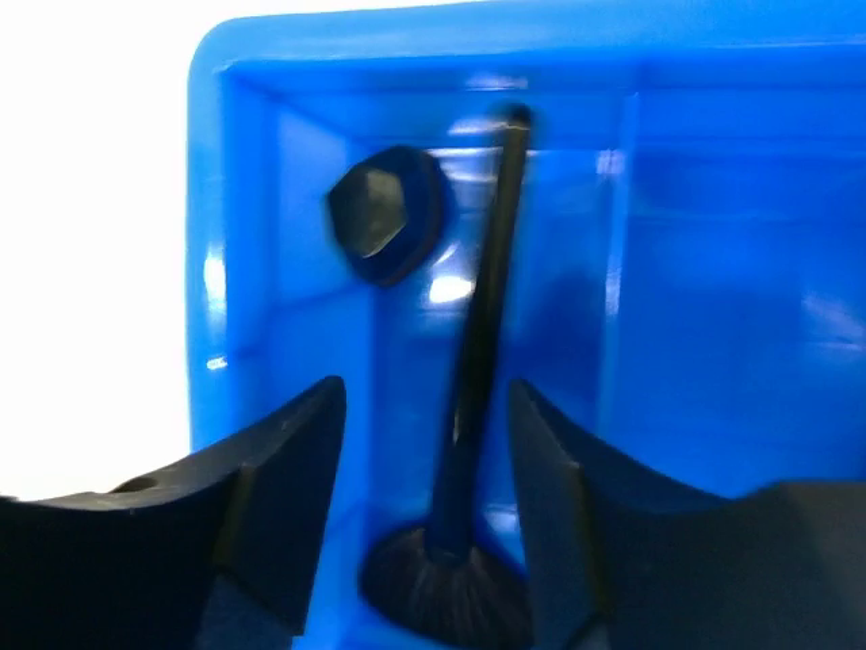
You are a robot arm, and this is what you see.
With respect to the gripper tips, the lateral displacement of the blue bin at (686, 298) is 80 mm to the right.
In camera coordinates, the blue bin has a depth of 164 mm.
